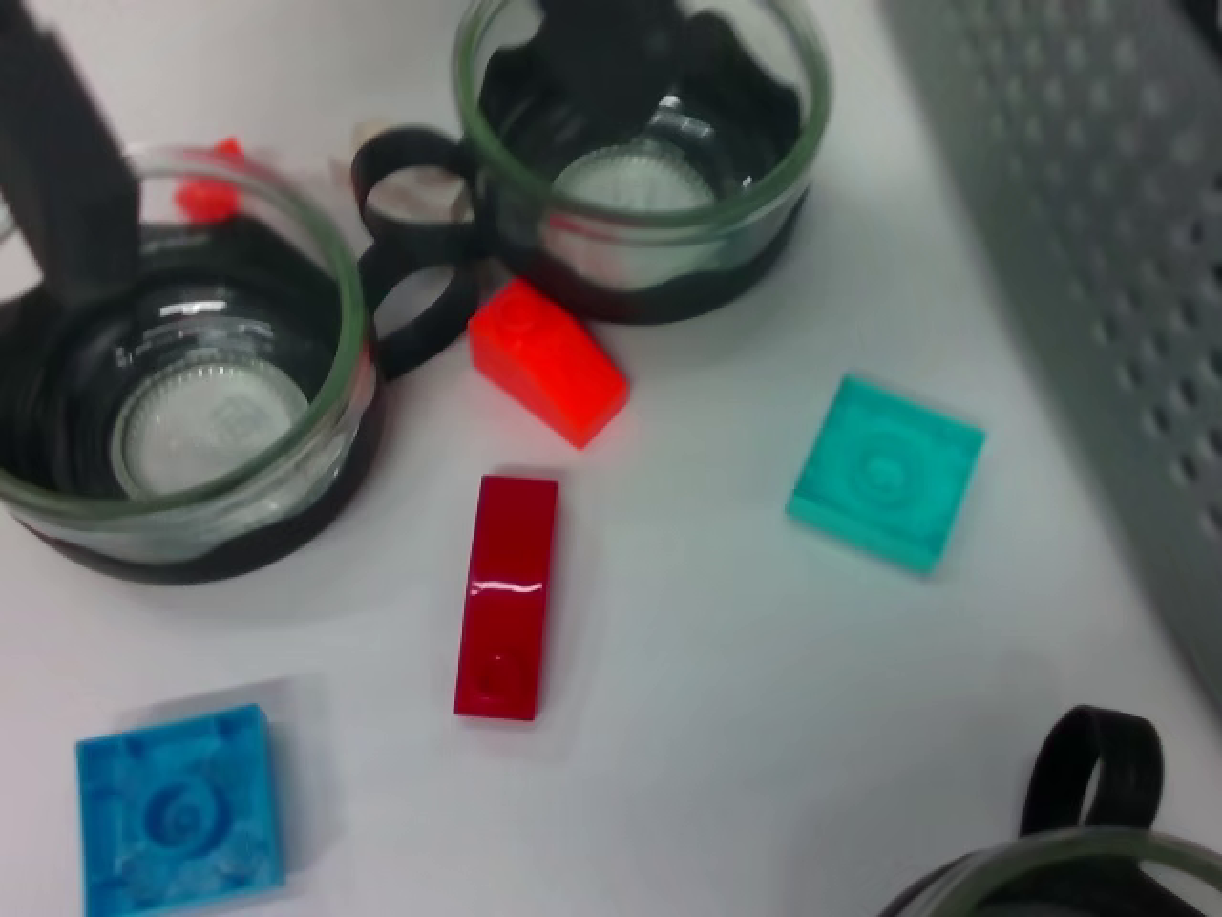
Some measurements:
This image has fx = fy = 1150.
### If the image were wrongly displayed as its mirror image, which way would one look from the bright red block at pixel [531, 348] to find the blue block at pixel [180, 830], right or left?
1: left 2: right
2

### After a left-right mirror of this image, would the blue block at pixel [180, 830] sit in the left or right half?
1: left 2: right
2

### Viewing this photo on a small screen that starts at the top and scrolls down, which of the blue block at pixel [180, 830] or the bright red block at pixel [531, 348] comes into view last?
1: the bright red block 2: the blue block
2

